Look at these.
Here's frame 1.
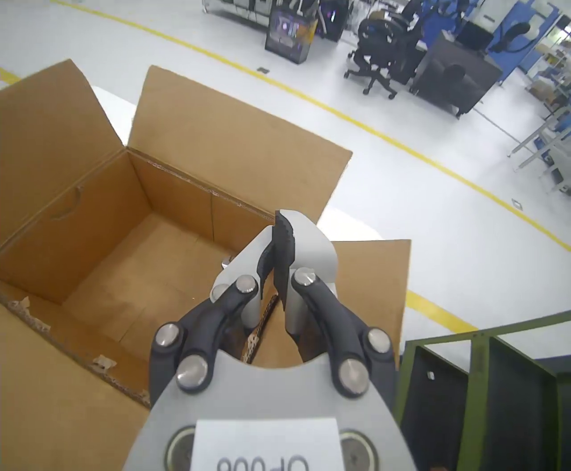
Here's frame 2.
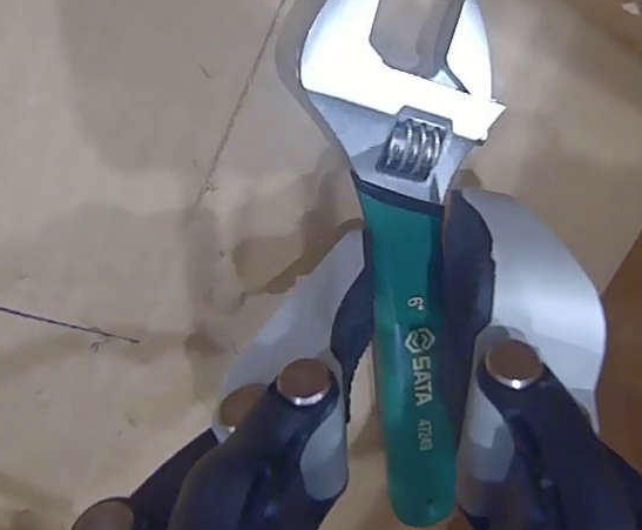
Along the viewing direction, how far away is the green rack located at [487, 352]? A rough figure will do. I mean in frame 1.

58 centimetres

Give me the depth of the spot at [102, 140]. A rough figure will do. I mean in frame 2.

12 centimetres

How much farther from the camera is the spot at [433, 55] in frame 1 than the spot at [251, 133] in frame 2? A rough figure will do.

212 centimetres

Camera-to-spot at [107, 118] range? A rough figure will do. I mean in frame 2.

12 centimetres

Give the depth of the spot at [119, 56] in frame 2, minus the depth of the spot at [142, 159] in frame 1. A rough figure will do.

-21 centimetres

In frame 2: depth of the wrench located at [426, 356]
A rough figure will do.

13 centimetres

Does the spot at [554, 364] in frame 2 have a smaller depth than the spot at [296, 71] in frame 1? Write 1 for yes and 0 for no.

1

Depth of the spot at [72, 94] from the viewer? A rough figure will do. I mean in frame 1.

24 centimetres

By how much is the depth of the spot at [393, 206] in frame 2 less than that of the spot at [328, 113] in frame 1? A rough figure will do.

185 centimetres

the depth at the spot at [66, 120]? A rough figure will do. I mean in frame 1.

24 centimetres

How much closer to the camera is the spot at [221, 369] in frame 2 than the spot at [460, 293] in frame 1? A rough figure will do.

109 centimetres

